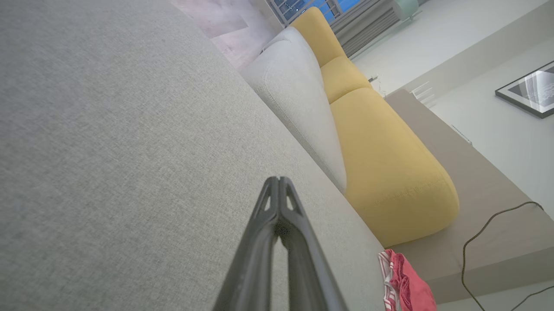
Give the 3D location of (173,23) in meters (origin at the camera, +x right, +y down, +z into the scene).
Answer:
(-0.156, -0.192, 0.316)

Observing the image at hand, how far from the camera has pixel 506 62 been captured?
1.537 m

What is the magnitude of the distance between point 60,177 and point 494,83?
2262 millimetres

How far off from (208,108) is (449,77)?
2093 millimetres

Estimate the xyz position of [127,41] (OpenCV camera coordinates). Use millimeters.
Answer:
(-158, -115, 219)

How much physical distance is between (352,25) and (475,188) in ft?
9.341

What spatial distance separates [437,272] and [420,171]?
362mm

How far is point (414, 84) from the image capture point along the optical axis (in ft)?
5.596

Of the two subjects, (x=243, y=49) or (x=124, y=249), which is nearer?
(x=124, y=249)

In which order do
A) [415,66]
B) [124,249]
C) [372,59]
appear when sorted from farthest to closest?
[372,59]
[415,66]
[124,249]

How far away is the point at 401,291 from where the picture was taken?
41.8 cm

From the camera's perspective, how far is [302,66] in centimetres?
117.0

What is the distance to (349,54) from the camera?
3136 mm

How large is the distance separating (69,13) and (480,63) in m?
2.345

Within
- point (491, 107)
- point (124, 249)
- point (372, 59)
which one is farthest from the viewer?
point (372, 59)

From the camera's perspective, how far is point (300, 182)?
0.374 metres

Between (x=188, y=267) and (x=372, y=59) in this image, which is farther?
(x=372, y=59)

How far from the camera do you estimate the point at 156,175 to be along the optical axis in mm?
171

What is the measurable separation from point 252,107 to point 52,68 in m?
0.260

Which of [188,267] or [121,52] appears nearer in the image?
[188,267]

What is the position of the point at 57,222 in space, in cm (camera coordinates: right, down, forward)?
(-12.5, 4.3, 11.4)

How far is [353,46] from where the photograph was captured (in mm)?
3074

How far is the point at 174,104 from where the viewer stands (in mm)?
224
